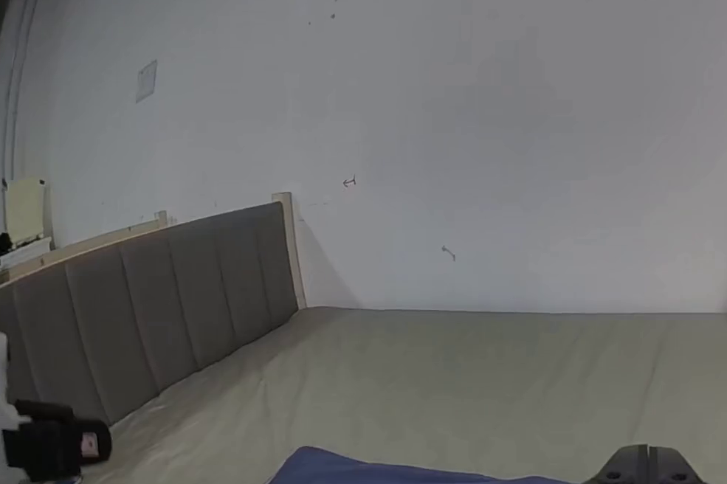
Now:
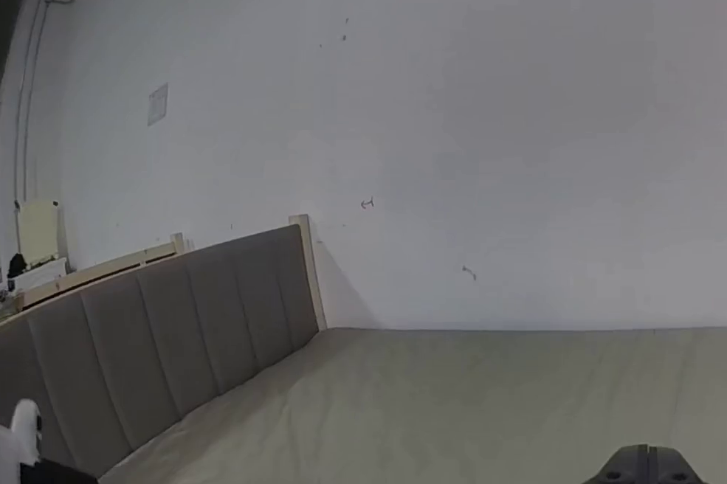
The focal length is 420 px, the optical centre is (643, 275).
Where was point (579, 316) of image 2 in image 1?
[557, 298]
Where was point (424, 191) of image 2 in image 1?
[406, 170]
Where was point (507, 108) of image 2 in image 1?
[491, 89]
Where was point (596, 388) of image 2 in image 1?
[570, 368]
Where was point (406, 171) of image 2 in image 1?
[389, 150]
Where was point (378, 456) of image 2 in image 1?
[350, 430]
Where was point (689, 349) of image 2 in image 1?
[665, 333]
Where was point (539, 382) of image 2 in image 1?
[513, 361]
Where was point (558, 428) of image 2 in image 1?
[530, 406]
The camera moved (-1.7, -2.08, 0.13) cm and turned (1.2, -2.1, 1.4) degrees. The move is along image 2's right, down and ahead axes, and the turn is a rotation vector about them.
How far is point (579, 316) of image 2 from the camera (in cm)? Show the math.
In image 1: (557, 298)
Lens distortion: small
Corrected for the turn = (557, 298) rotated by (-1.2, 2.1, -1.4) degrees = (574, 309)
Disparity in y = 309 - 316 = -7 px, too small to triangulate
Depth ≈ 120.0 cm
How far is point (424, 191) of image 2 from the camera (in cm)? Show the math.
In image 1: (406, 170)
Lens distortion: too large to triangulate
Depth ≈ 109.9 cm
